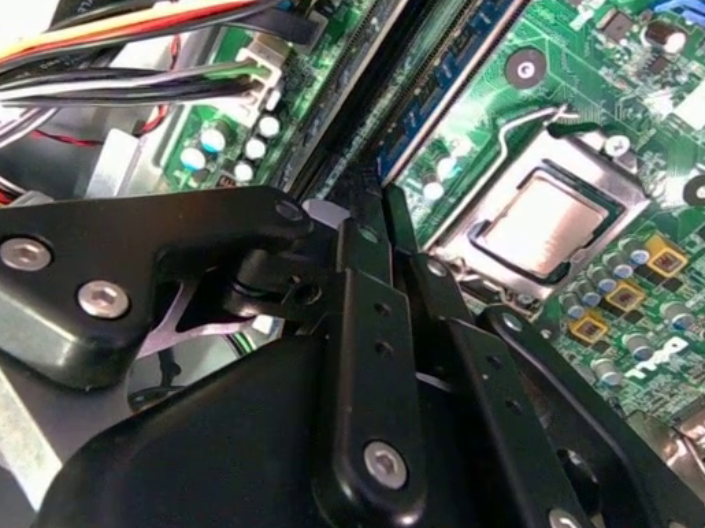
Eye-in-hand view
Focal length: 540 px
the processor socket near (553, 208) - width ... 0.06 metres.
